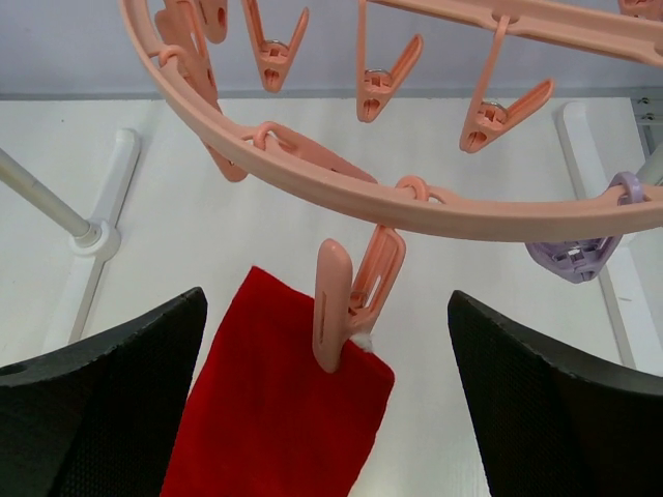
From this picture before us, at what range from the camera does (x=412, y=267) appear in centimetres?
48.2

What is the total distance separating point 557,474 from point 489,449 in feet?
0.107

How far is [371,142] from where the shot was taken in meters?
0.576

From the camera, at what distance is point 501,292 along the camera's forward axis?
0.454m

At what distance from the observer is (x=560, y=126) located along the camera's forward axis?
53.2 cm

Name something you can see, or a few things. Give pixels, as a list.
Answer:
- purple clip (580,254)
- ring (414,203)

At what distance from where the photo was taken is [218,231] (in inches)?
21.23

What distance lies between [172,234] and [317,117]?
27.1cm

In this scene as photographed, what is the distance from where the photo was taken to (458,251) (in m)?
0.484

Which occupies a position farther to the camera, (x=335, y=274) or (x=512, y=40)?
(x=512, y=40)

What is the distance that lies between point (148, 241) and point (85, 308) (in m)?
0.112

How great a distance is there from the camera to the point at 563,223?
11.3 cm

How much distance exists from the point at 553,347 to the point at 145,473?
0.341 ft

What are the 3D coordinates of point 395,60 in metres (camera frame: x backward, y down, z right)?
(-0.588, -0.273, 0.090)

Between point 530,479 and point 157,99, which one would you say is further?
point 157,99

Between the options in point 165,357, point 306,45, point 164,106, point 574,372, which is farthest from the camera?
point 164,106

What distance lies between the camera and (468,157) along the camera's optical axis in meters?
0.542

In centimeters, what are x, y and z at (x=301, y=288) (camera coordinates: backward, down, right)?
(-48.7, 4.8, -3.7)
